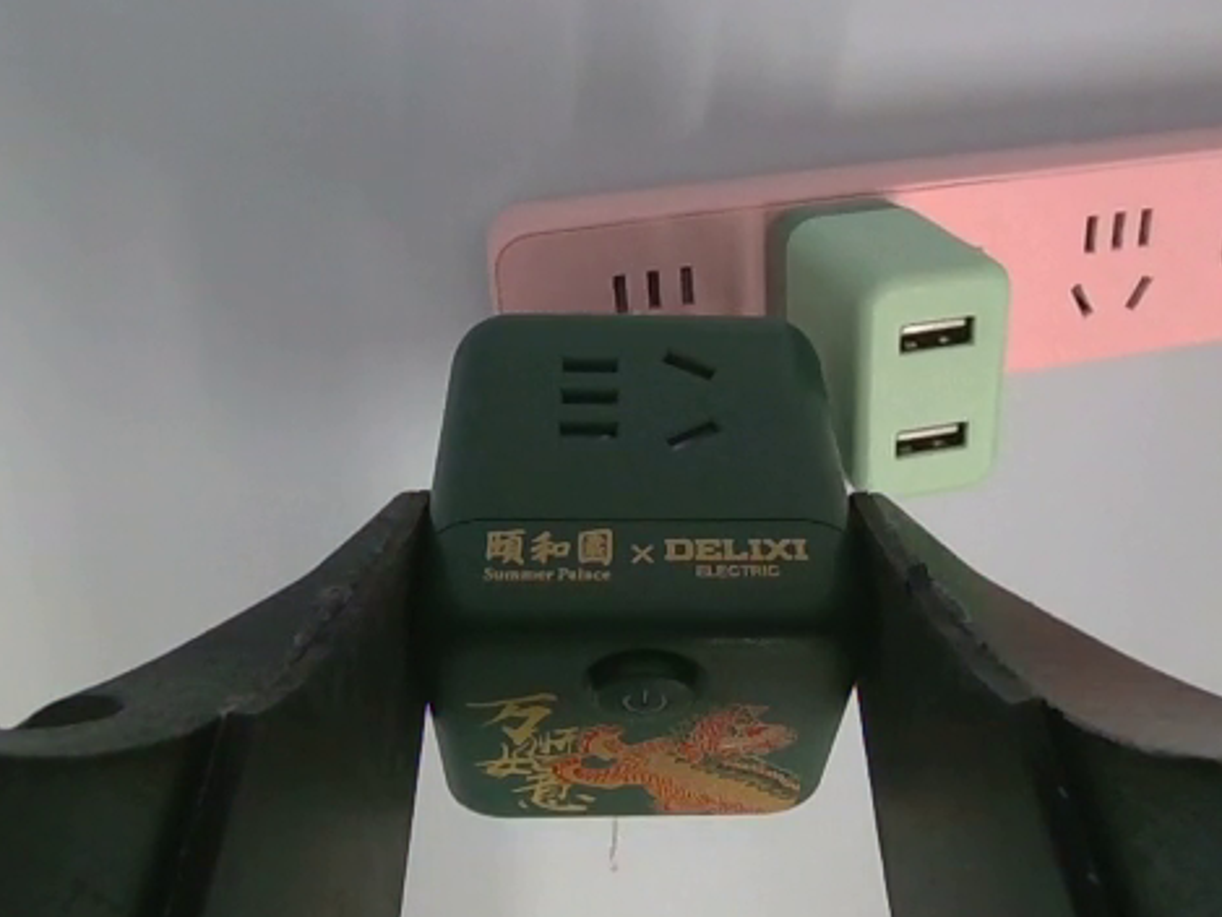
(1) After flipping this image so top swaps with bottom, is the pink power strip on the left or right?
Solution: right
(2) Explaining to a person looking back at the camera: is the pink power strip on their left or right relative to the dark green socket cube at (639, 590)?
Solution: left
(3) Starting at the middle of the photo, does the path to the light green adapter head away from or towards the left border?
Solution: away from
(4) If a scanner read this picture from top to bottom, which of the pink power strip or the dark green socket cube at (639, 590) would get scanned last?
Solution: the dark green socket cube
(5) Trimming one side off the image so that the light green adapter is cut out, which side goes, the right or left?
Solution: right
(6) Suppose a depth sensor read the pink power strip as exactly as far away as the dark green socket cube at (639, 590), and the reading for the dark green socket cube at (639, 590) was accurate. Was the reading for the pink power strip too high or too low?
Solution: too low
